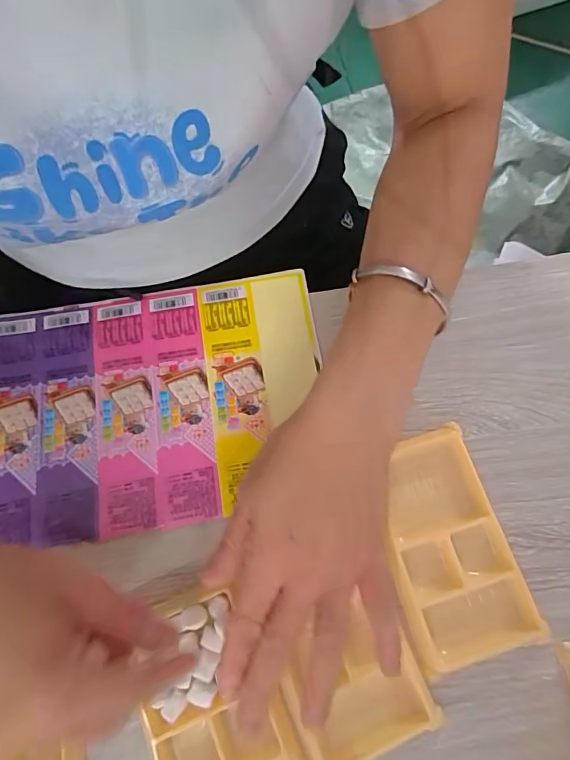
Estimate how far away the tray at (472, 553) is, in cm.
28.3
